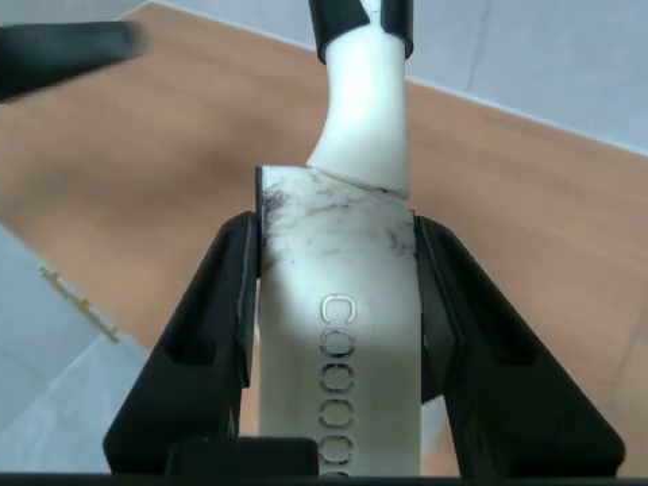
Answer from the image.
- estimated depth of the surface at [107, 178]: 67.7 centimeters
- sensor-to-surface at [269, 93] distance: 79.0 centimeters
- lens-to-surface at [639, 216] distance: 55.0 centimeters
- the surface at [601, 294] distance from viewpoint: 48.9 centimeters
- the surface at [331, 236] depth estimate: 12.6 centimeters
